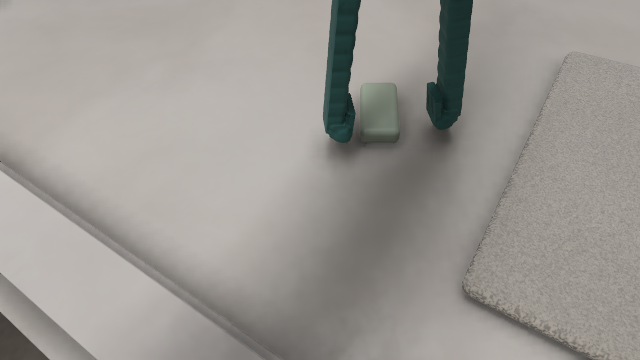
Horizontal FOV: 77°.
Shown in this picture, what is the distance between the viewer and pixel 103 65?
66.3 cm

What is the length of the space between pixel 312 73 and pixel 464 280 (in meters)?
0.377

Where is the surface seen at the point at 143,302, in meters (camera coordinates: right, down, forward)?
(-0.146, 0.102, 0.334)

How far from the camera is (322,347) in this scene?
0.360 m

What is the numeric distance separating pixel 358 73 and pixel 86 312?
45.6cm

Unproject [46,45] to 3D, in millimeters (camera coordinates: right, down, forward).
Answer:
(-484, -238, 714)

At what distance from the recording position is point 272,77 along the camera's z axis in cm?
61.2

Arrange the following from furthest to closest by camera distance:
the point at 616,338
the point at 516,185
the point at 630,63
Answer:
the point at 630,63 > the point at 516,185 > the point at 616,338

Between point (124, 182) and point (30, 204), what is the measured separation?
4.18 inches

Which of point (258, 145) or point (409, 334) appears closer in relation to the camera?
point (409, 334)

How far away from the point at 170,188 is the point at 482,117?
0.406 meters

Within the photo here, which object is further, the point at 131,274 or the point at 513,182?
the point at 513,182

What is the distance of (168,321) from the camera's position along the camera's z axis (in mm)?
323

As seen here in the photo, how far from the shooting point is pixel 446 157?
0.489 m

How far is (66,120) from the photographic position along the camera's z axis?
0.581m

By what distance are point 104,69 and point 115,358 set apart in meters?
0.508

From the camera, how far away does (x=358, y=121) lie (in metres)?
0.539

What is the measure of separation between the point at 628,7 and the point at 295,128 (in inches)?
23.48

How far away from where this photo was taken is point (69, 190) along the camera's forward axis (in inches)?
19.56

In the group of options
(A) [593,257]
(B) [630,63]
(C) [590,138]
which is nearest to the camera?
(A) [593,257]

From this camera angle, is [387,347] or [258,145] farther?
[258,145]

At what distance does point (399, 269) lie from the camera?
0.402 m

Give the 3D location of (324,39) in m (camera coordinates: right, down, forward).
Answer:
(0.007, -0.232, 0.666)
